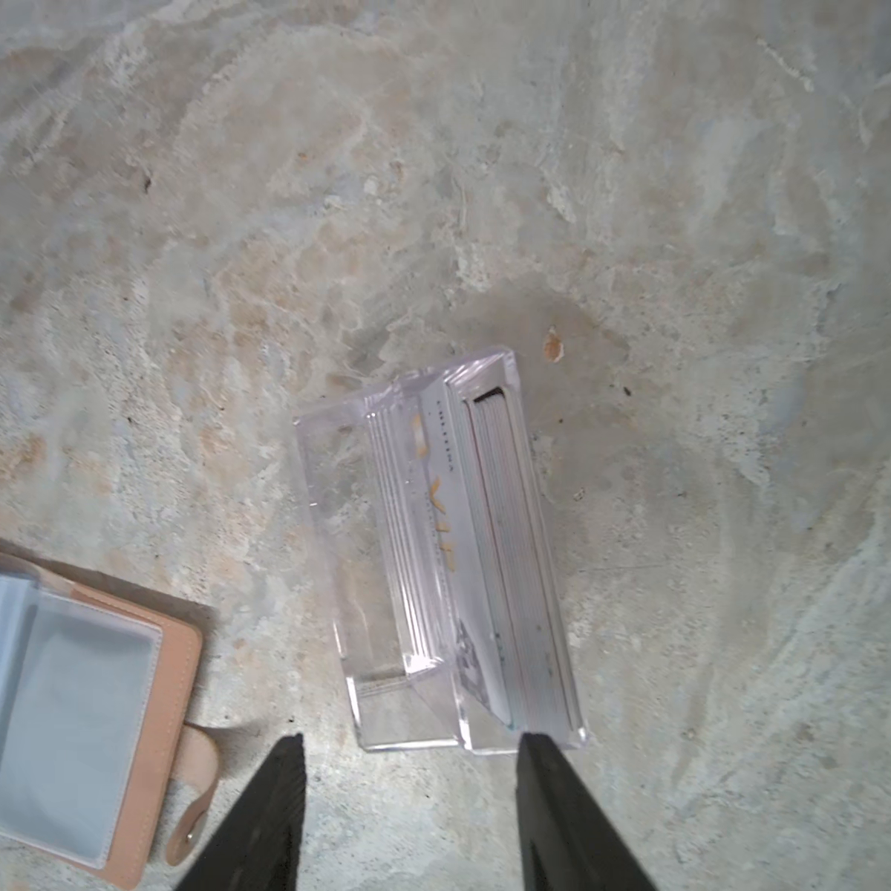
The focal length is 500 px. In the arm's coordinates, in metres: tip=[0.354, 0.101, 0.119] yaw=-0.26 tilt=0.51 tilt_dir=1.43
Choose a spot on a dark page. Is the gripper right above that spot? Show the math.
Dark page: at (73, 717)
Where the gripper would land: (433, 617)
Error right in the picture ~ -0.155 m
Error up in the picture ~ -0.044 m
Picture right, in the arm's axes = (cos(yaw), sin(yaw)) = (cos(-0.26), sin(-0.26)) = (0.966, -0.257)
Picture up, in the arm's axes = (-sin(yaw), cos(yaw)) = (0.257, 0.966)
Move = error right * picture right + error up * picture up = -0.155 * (0.966, -0.257) + (-0.044) * (0.257, 0.966) = (-0.161, -0.003) m
New position = tip + move = (0.354, 0.101) + (-0.161, -0.003) = (0.193, 0.098) m
Distance to move = sqrt((-0.161)**2 + (-0.003)**2) = 0.161 m
Lined up (within 0.02 m)? 0.161 >= 0.02, so no
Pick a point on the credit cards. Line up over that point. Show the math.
Credit cards: at (517, 555)
Where the gripper would land: (433, 617)
Error right in the picture ~ 0.024 m
Error up in the picture ~ 0.032 m
Picture right, in the arm's axes = (cos(yaw), sin(yaw)) = (cos(-0.26), sin(-0.26)) = (0.966, -0.257)
Picture up, in the arm's axes = (-sin(yaw), cos(yaw)) = (0.257, 0.966)
Move = error right * picture right + error up * picture up = 0.024 * (0.966, -0.257) + 0.032 * (0.257, 0.966) = (0.031, 0.025) m
New position = tip + move = (0.354, 0.101) + (0.031, 0.025) = (0.385, 0.126) m
Distance to move = sqrt(0.031**2 + 0.025**2) = 0.040 m
Lined up before moving (within 0.02 m)? 0.040 >= 0.02, so no
